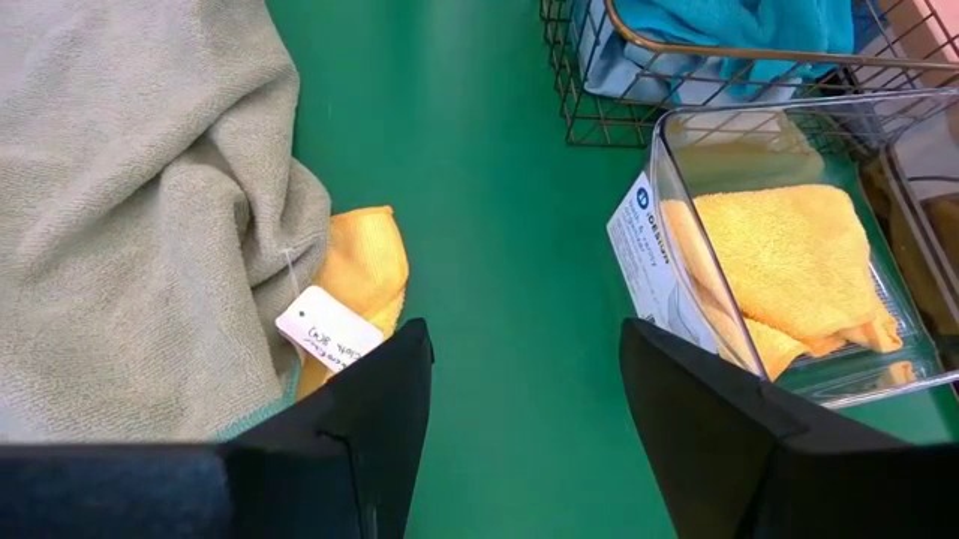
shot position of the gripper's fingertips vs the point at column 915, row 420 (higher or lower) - higher
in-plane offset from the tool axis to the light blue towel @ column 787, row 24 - 19.8 cm to the right, 9.7 cm up
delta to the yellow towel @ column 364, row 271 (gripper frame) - 7.5 cm to the left, 4.1 cm down, 16.0 cm forward
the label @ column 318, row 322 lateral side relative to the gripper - left
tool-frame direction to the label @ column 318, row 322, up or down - down
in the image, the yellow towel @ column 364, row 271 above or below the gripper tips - above
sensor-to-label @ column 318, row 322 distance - 23.9 cm
